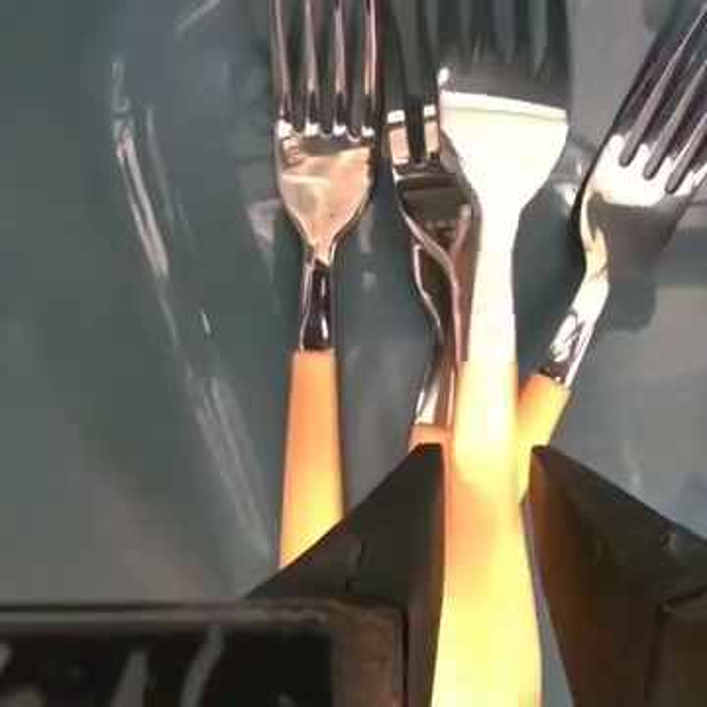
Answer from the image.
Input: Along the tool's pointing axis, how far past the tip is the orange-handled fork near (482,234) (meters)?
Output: Approximately 0.018 m.
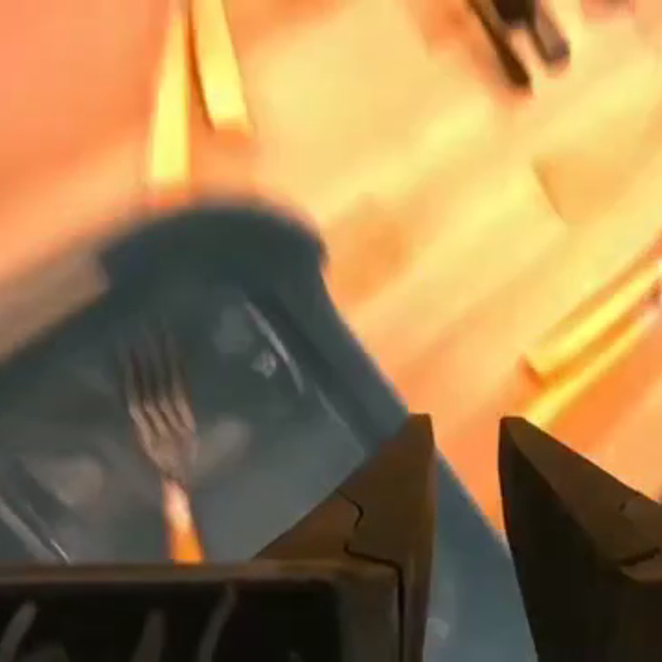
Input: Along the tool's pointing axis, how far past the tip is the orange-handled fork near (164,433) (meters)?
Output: Approximately 0.160 m.
